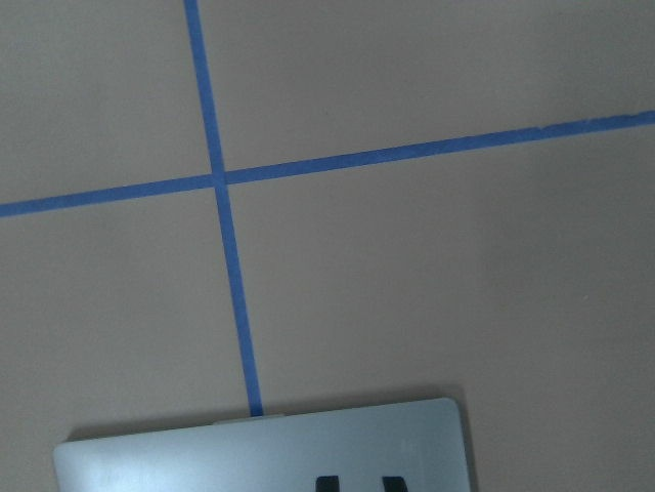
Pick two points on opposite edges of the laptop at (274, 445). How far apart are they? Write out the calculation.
Real size ~ 29.7 cm
Edge pixels: (59, 445), (463, 445)
Apparent size = 463 - 59 = 404 px
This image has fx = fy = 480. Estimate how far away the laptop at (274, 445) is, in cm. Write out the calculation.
Depth = focal length * real size / apparent size = 480 * 29.7 / 404 = 35.3 cm
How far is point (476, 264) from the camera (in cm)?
34.0
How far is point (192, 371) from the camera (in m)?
0.355
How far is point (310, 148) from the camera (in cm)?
34.1
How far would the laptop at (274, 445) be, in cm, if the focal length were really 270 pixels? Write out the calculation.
Depth = focal length * real size / apparent size = 270 * 29.7 / 404 = 19.8 cm
